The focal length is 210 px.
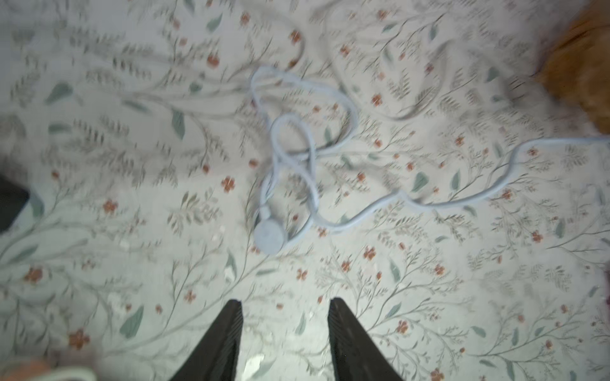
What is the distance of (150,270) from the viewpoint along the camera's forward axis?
232 millimetres

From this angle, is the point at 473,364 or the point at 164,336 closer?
the point at 164,336

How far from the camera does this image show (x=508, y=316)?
292 mm

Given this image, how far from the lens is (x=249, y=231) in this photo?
25.3 cm

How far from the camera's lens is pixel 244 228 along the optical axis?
0.25 m

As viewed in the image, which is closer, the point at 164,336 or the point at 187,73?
the point at 164,336

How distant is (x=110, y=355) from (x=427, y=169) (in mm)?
427

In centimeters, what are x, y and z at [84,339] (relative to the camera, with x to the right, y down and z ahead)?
(-20.7, 14.3, 21.5)

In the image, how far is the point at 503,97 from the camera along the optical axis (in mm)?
337

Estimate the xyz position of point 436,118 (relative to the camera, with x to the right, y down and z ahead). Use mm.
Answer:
(215, -96, 313)

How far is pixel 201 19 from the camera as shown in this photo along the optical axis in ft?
0.91

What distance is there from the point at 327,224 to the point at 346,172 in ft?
0.23

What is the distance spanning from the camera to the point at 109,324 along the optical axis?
0.721 feet

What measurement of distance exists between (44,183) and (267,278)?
25.8 cm

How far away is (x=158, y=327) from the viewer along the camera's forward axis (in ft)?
0.74

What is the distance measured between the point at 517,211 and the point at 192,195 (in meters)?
0.46

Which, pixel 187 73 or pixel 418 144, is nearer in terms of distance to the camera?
pixel 187 73

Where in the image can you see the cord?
[297,158]
